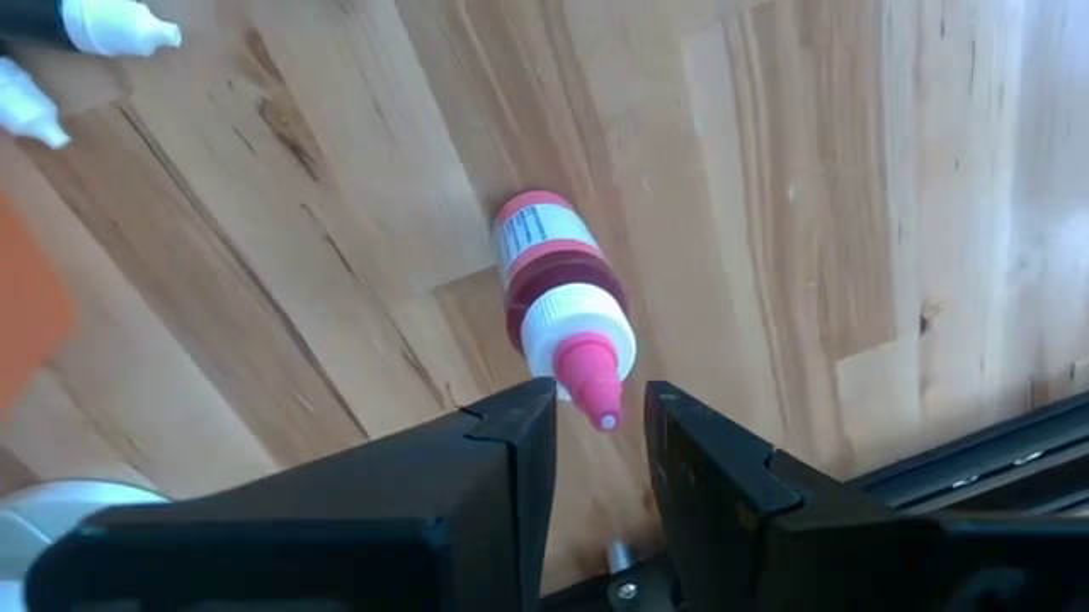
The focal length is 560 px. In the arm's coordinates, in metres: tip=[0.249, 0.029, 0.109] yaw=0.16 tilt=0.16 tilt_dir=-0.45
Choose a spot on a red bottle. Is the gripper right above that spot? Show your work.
Red bottle: at (548, 274)
Spot straight below the gripper: (598, 371)
Error right in the picture ≈ -0.008 m
Error up in the picture ≈ 0.009 m
Picture right, in the arm's axes = (cos(yaw), sin(yaw)) = (cos(0.16), sin(0.16)) = (0.987, 0.159)
Picture up, in the arm's axes = (-sin(yaw), cos(yaw)) = (-0.159, 0.987)
Move = error right × picture right + error up × picture up = -0.008 × (0.987, 0.159) + 0.009 × (-0.159, 0.987) = (-0.009, 0.008) m
Target = tip + move = (0.249, 0.029) + (-0.009, 0.008) = (0.240, 0.037) m
Distance to move = √((-0.009)² + 0.008²) = 0.012 m
Lined up (within 0.02 m)? 0.012 < 0.02, so yes
